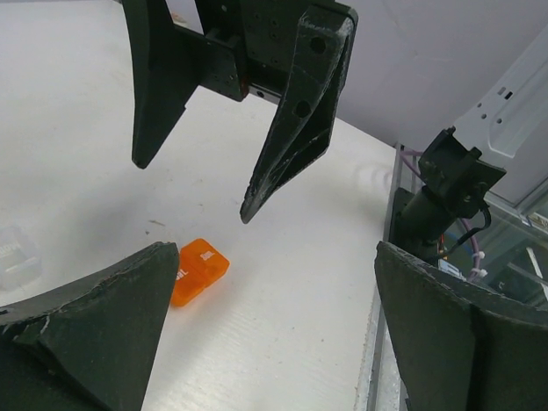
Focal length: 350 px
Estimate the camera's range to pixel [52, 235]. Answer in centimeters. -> Roughly 28.7 cm from the viewpoint.
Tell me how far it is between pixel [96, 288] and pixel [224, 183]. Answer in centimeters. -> roughly 33.6 cm
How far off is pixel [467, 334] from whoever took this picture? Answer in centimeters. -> Maybe 7.4 cm.
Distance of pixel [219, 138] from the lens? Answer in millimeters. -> I'd estimate 494 mm.
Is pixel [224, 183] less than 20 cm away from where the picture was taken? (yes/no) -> no
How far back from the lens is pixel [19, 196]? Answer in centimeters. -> It's 30.4 cm away.
